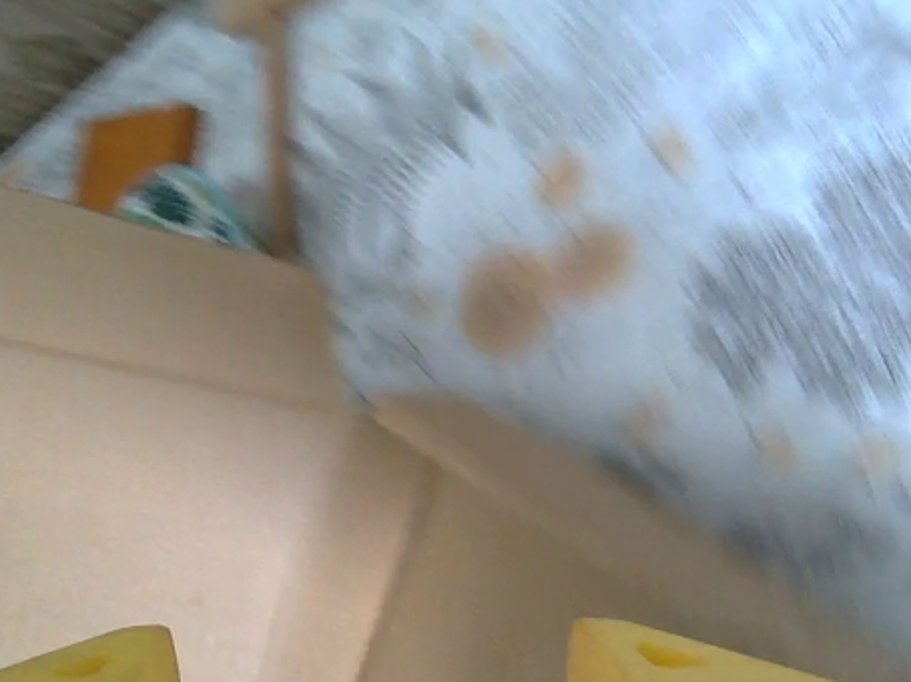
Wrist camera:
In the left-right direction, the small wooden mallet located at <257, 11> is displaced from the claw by 2.2 in left.
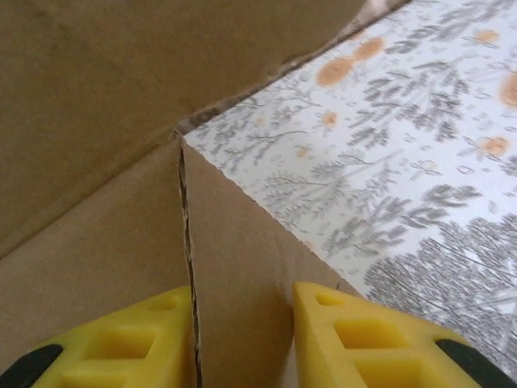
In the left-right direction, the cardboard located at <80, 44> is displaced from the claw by 1.2 in left.
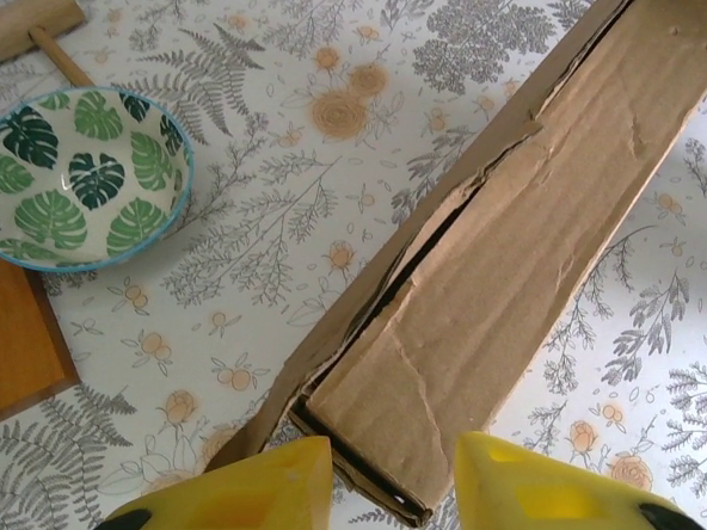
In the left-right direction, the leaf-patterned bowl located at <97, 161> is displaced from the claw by 7.8 in left.
